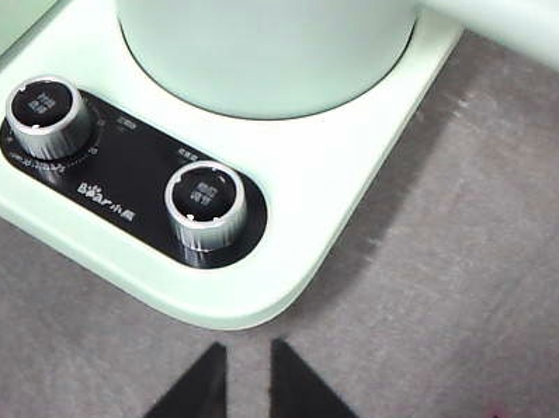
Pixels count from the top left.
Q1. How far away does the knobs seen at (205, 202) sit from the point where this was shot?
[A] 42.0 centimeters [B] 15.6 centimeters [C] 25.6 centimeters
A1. C

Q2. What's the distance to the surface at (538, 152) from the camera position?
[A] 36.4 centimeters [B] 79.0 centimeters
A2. A

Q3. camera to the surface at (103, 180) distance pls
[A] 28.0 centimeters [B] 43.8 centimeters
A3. A

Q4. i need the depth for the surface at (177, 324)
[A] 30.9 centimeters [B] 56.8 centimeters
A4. A

